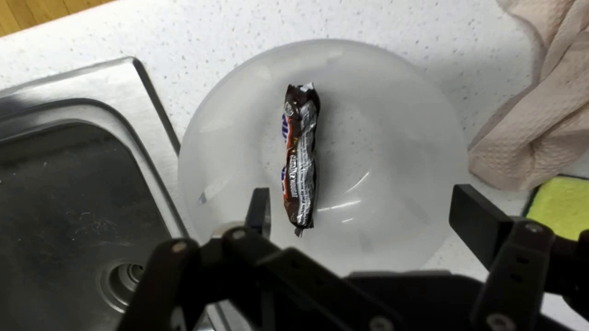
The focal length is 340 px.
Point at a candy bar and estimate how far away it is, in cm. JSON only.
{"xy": [301, 156], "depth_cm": 28.9}
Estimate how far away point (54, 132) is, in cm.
30.9
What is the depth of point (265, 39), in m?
0.275
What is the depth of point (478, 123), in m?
0.296
